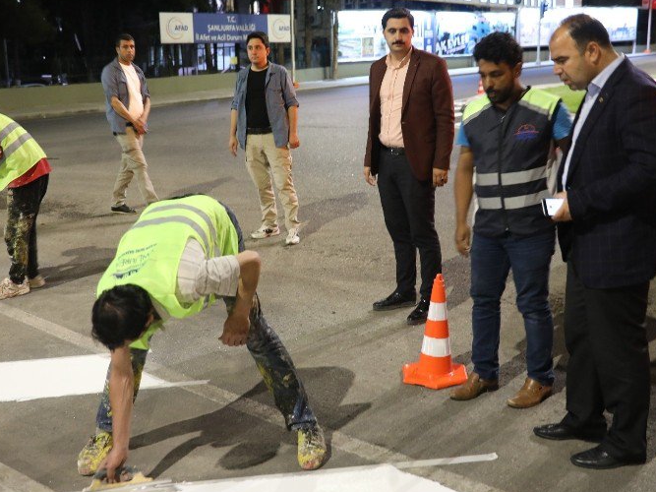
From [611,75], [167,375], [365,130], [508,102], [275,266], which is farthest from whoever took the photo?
[365,130]

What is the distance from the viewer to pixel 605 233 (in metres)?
3.88

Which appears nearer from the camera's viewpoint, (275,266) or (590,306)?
(590,306)

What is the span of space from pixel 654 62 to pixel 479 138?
46.5 metres

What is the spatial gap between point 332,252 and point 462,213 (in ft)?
11.5

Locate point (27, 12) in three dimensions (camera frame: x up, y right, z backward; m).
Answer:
(8.53, -11.00, -31.67)

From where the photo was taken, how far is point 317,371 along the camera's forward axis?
5.33m

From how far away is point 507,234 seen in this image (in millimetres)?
4597

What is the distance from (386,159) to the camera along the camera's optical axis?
6.27 metres

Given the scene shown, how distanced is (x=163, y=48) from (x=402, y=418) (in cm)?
3489

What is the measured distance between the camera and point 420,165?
6022 millimetres

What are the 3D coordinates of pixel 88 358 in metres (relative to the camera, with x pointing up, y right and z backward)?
(-0.75, -1.59, -5.68)

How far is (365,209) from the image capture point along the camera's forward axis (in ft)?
33.8

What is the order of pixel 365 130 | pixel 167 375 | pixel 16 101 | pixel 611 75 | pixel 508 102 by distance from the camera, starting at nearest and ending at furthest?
1. pixel 611 75
2. pixel 508 102
3. pixel 167 375
4. pixel 365 130
5. pixel 16 101

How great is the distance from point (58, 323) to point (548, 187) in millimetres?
3802

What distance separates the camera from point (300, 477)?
13.2ft

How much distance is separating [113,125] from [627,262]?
24.0 feet

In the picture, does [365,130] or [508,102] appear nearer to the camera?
[508,102]

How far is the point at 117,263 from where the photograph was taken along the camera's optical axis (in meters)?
3.50

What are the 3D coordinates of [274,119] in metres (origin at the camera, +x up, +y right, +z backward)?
(1.21, -0.51, -8.29)

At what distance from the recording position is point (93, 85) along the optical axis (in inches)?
1338

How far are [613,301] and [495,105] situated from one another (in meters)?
1.23

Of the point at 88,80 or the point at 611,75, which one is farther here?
the point at 88,80
